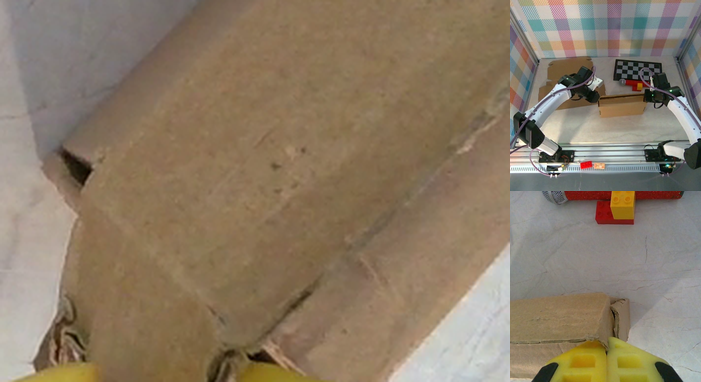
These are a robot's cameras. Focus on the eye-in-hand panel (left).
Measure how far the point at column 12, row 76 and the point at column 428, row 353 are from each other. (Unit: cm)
19.4 centimetres
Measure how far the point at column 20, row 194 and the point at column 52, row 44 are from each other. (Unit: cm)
5.4 centimetres
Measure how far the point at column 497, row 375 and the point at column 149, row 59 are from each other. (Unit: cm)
19.3 centimetres
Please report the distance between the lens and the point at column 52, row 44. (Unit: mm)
262 millimetres
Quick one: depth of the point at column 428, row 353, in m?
0.324 metres
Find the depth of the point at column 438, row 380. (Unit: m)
0.327 metres
